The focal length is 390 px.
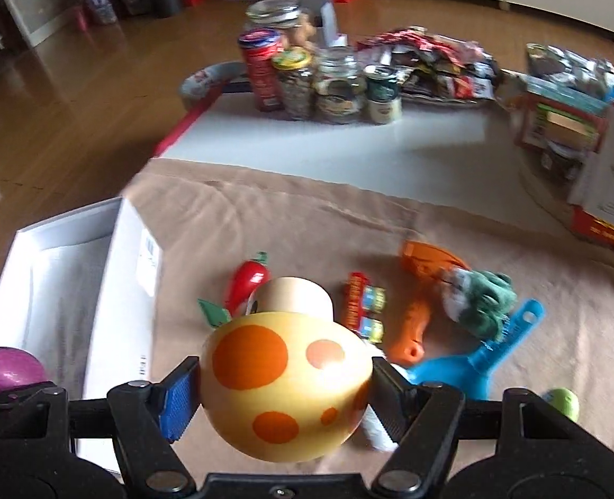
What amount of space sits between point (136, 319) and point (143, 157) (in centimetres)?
97.9

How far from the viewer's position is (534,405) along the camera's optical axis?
7.7 centimetres

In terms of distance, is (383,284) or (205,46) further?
(205,46)

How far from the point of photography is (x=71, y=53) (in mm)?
2498

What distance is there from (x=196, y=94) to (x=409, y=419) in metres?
1.004

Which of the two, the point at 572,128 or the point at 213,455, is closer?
the point at 213,455

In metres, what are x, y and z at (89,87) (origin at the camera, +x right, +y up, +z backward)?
(-1.196, 0.935, -1.846)

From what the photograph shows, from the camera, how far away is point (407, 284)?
0.458 metres

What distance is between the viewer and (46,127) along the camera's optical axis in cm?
166.5

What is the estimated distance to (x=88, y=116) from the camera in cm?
159.2

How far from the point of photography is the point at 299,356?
111 millimetres

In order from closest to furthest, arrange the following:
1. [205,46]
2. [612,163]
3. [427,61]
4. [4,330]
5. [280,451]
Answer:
[280,451], [612,163], [4,330], [427,61], [205,46]

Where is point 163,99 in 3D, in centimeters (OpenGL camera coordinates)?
(-59.3, 63.9, -150.6)

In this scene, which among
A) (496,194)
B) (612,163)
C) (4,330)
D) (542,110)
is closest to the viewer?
(612,163)

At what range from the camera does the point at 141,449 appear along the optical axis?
0.202 feet

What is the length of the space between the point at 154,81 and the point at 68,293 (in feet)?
4.922

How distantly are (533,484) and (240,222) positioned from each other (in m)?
0.537

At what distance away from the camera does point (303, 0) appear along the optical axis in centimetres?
74.2

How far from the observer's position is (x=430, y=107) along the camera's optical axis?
2.224 feet

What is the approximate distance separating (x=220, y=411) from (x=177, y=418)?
0.016 metres

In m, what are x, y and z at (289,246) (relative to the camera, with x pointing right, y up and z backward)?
(-0.023, 0.004, -0.523)

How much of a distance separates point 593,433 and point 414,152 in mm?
479
